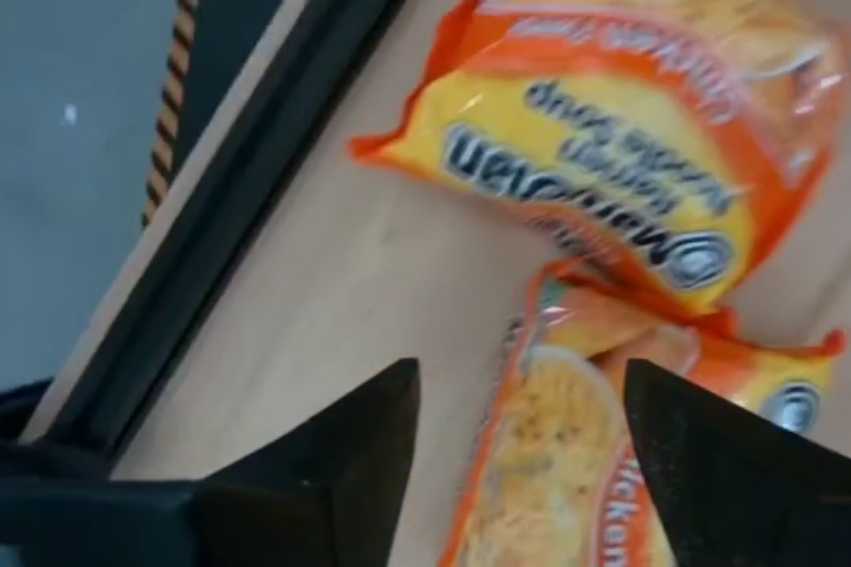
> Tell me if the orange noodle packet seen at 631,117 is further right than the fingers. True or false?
true
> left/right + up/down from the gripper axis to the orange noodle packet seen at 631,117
right: 3.6 centimeters and up: 5.2 centimeters
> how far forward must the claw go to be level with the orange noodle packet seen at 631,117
6.0 centimeters
